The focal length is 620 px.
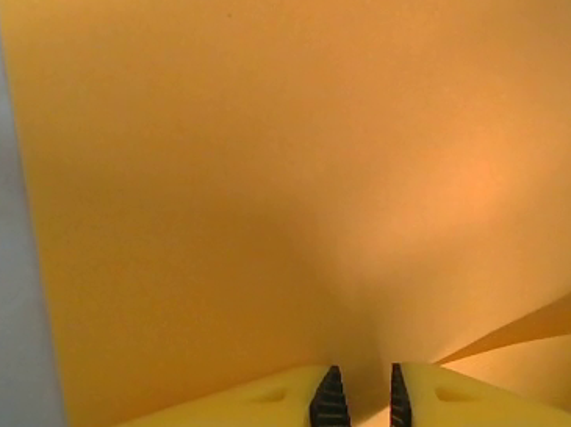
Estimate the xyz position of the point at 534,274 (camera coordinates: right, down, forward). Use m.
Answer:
(0.046, 0.011, 0.110)

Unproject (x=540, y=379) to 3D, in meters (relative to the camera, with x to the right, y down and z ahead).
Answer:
(0.049, 0.032, 0.115)

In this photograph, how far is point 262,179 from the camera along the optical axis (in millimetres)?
84

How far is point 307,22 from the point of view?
8.2cm

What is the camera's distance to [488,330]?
0.353 ft

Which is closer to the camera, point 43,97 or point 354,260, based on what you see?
point 43,97

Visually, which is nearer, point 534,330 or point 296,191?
point 296,191

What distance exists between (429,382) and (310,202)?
0.03m

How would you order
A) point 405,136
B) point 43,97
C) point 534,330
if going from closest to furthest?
point 43,97
point 405,136
point 534,330

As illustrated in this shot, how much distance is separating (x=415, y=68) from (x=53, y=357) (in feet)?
0.20

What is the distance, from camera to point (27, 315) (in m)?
0.07

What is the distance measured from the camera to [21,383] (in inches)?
3.00

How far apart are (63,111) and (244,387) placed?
0.133 feet

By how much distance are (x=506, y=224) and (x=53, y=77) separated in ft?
0.24

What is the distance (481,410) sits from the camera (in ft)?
0.24

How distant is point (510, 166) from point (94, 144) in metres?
0.07

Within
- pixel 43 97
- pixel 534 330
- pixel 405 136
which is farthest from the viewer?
pixel 534 330

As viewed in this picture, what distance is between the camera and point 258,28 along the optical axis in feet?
0.26

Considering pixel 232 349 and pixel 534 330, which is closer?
pixel 232 349

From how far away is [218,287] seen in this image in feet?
0.28

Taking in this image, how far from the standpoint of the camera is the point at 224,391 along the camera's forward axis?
0.09 meters

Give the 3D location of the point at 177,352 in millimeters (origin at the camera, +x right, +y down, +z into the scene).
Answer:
(-14, 18, 84)

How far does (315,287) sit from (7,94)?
1.85 inches
